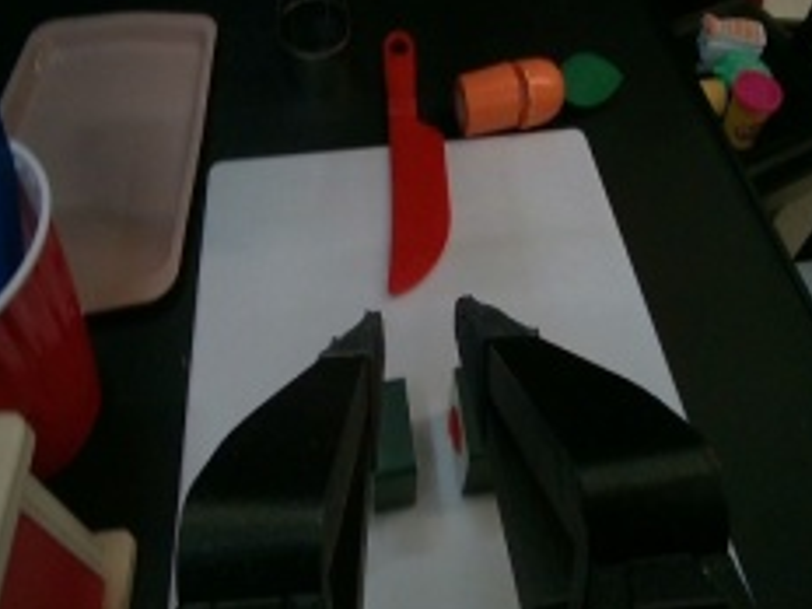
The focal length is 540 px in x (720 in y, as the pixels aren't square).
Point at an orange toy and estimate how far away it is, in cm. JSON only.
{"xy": [502, 96], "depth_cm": 37.2}
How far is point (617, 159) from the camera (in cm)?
38.0
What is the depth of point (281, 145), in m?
0.38
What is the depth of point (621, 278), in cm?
33.0
